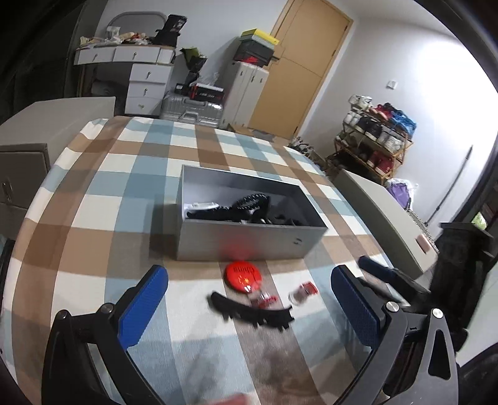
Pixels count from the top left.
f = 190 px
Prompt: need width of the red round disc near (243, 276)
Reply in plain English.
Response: Side to side, the width of the red round disc near (243, 276) is about 0.044 m.

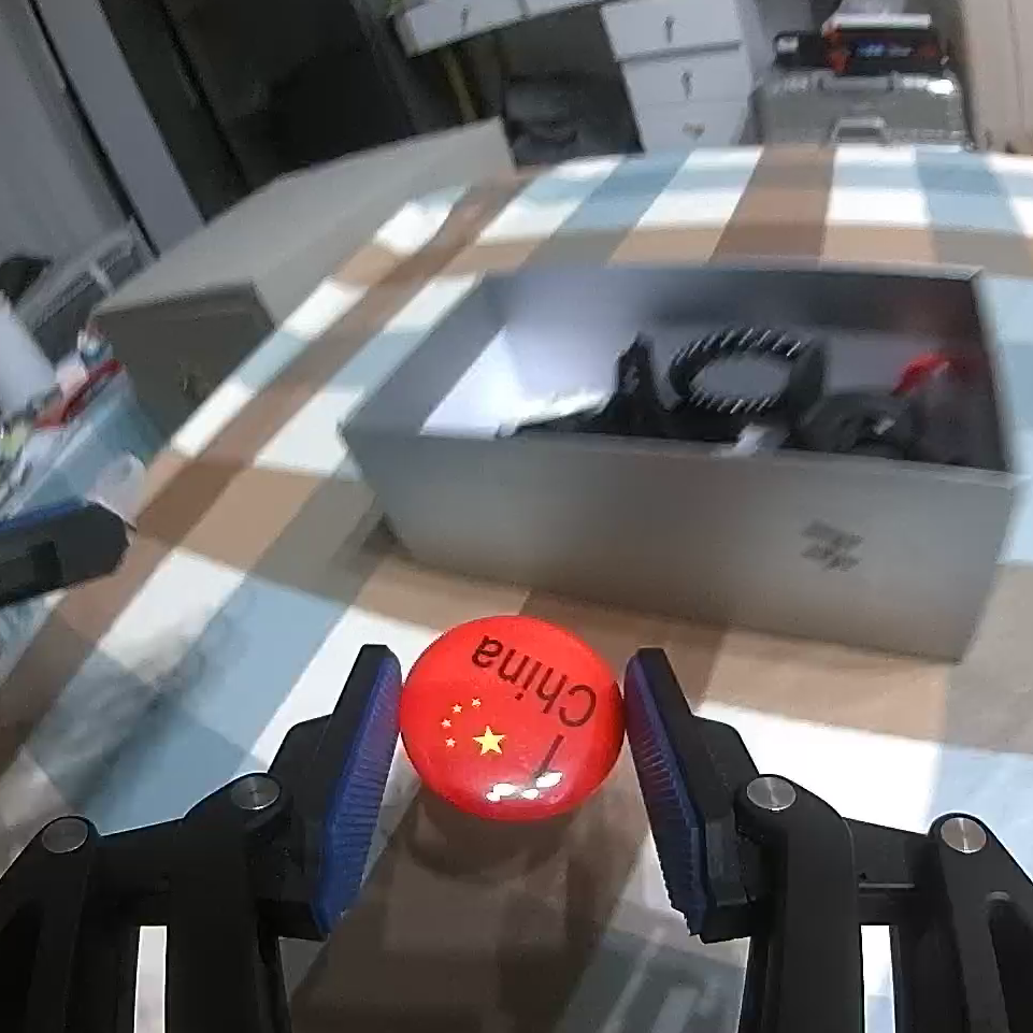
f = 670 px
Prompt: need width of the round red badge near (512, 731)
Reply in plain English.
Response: Side to side, the width of the round red badge near (512, 731) is about 0.042 m.

